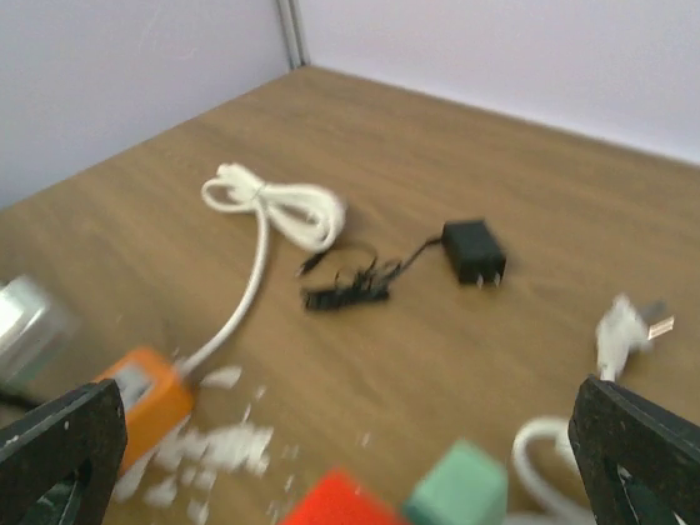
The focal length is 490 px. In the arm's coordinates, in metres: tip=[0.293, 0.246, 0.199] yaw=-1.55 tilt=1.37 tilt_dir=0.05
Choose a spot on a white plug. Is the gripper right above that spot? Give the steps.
White plug: pixel (623, 329)
Going straight down, the gripper lands: below the picture
Gap right in the picture ~ 0.147 m
Gap up in the picture ~ 0.146 m
Picture right, in the arm's axes = (cos(yaw), sin(yaw)) = (cos(-1.55), sin(-1.55)) = (0.021, -1.000)
Picture up, in the arm's axes = (-sin(yaw), cos(yaw)) = (1.000, 0.021)
Move = gap right * picture right + gap up * picture up = 0.147 * (0.021, -1.000) + 0.146 * (1.000, 0.021) = (0.149, -0.144) m
New position = tip + move = (0.293, 0.246) + (0.149, -0.144) = (0.442, 0.102) m
Distance to move = sqrt(0.149**2 + (-0.144)**2) = 0.207 m
Lined up (within 0.02 m)? 0.207 >= 0.02, so no
